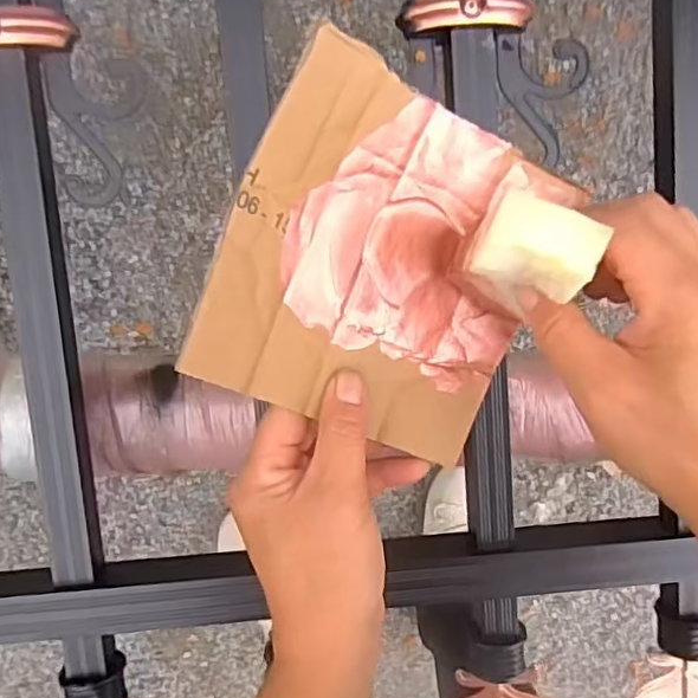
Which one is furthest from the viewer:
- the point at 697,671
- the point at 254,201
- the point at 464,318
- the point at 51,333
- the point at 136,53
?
the point at 136,53

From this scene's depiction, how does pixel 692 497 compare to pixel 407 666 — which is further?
pixel 407 666

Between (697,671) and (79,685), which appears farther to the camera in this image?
(697,671)

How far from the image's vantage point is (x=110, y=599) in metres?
0.440

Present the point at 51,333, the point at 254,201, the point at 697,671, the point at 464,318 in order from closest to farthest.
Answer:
the point at 254,201, the point at 464,318, the point at 51,333, the point at 697,671

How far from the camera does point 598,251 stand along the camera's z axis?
0.238m

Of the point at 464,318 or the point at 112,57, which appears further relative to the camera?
the point at 112,57

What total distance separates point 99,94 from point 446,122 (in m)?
0.867

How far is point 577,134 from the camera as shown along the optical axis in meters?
1.042

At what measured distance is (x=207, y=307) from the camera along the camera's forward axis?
0.280 m

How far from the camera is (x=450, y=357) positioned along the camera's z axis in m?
0.337

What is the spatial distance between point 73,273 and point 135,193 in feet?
0.504

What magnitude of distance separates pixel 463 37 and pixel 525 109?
0.189 feet

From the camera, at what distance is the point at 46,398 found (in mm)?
407

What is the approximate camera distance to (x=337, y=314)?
0.316 m

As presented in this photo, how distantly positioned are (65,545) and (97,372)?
11.3 centimetres

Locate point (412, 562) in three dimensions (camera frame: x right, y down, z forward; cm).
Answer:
(5.7, 19.2, 60.7)

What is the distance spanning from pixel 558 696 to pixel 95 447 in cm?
95.5

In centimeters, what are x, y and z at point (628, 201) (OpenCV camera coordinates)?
(10.9, -5.7, 26.4)

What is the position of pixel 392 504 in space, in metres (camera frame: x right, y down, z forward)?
(0.067, 0.241, 1.049)

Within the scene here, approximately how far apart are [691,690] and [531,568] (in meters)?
0.156

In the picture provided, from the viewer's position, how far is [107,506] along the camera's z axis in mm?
1011

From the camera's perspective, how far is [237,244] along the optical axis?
0.286m
